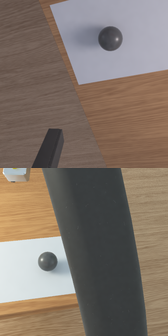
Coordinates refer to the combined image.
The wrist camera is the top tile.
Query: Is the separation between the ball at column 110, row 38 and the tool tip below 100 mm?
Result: No
